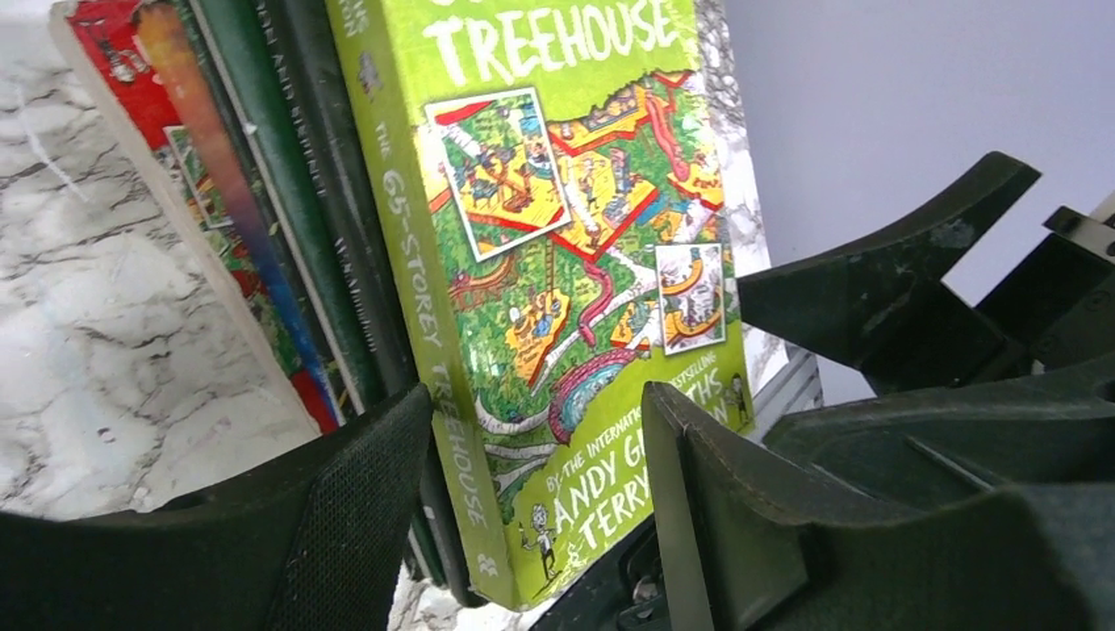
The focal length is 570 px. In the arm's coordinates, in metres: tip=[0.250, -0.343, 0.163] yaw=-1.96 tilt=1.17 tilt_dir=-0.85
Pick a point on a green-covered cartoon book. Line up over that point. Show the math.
Green-covered cartoon book: at (531, 108)
Spot straight below the gripper: (519, 393)
Error right in the picture ≈ 0.000 m
Error up in the picture ≈ 0.078 m
Picture right, in the arm's axes = (cos(yaw), sin(yaw)) = (cos(-1.96), sin(-1.96)) = (-0.379, -0.925)
Picture up, in the arm's axes = (-sin(yaw), cos(yaw)) = (0.925, -0.379)
Move = error right · picture right + error up · picture up = 0.000 · (-0.379, -0.925) + 0.078 · (0.925, -0.379) = (0.072, -0.030) m
New position = tip + move = (0.250, -0.343) + (0.072, -0.030) = (0.322, -0.373) m
Length of the move = √(0.072² + (-0.030)²) = 0.078 m
Lined up already (within 0.02 m)? 0.078 ≥ 0.02, so no
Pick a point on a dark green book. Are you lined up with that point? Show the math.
Dark green book: at (230, 29)
Spot straight below the gripper: (519, 393)
Error right in the picture ≈ -0.064 m
Error up in the picture ≈ 0.088 m
Picture right, in the arm's axes = (cos(yaw), sin(yaw)) = (cos(-1.96), sin(-1.96)) = (-0.379, -0.925)
Picture up, in the arm's axes = (-sin(yaw), cos(yaw)) = (0.925, -0.379)
Move = error right · picture right + error up · picture up = -0.064 · (-0.379, -0.925) + 0.088 · (0.925, -0.379) = (0.106, 0.026) m
New position = tip + move = (0.250, -0.343) + (0.106, 0.026) = (0.356, -0.317) m
Length of the move = √(0.106² + 0.026²) = 0.109 m
Lined up (within 0.02 m)? 0.109 ≥ 0.02, so no
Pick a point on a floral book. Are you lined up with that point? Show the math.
Floral book: at (195, 216)
Spot straight below the gripper: (519, 393)
Error right in the picture ≈ -0.048 m
Error up in the picture ≈ 0.062 m
Picture right, in the arm's axes = (cos(yaw), sin(yaw)) = (cos(-1.96), sin(-1.96)) = (-0.379, -0.925)
Picture up, in the arm's axes = (-sin(yaw), cos(yaw)) = (0.925, -0.379)
Move = error right · picture right + error up · picture up = -0.048 · (-0.379, -0.925) + 0.062 · (0.925, -0.379) = (0.076, 0.021) m
New position = tip + move = (0.250, -0.343) + (0.076, 0.021) = (0.326, -0.322) m
Length of the move = √(0.076² + 0.021²) = 0.079 m
Lined up (within 0.02 m)? 0.079 ≥ 0.02, so no
